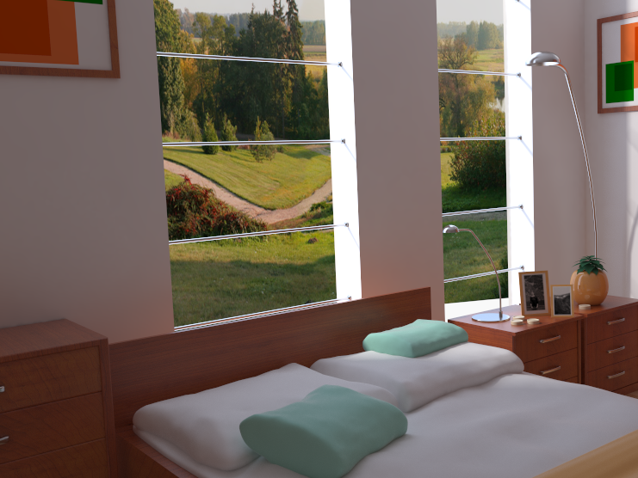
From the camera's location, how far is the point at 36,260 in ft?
8.55

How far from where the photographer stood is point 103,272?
2.74 meters

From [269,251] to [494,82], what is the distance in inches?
87.2

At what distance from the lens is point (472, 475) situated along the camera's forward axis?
1918mm

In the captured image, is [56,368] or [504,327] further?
[504,327]

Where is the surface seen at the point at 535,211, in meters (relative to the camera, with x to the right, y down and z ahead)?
(1.17, -0.15, 4.06)

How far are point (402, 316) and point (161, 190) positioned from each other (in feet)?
3.69

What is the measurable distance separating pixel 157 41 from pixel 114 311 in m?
2.72

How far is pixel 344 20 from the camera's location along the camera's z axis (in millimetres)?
3319

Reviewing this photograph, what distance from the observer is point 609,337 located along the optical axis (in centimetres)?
334

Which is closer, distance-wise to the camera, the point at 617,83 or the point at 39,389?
the point at 39,389

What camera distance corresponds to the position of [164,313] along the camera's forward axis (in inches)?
113

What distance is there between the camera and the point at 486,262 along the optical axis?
604cm

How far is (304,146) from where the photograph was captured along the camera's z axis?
5.52 meters

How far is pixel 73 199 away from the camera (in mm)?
2664

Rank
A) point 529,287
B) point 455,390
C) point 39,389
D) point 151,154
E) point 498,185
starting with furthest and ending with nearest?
point 498,185 → point 529,287 → point 151,154 → point 455,390 → point 39,389

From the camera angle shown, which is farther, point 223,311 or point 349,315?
point 223,311

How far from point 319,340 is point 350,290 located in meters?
0.54

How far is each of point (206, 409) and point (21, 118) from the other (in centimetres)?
113

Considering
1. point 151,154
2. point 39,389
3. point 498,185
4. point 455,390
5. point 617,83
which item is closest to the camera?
point 39,389

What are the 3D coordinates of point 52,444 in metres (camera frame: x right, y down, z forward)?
(-0.77, 0.60, 2.26)

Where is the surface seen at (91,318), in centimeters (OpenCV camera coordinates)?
(-79, 28, 272)

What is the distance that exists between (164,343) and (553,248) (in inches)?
94.8
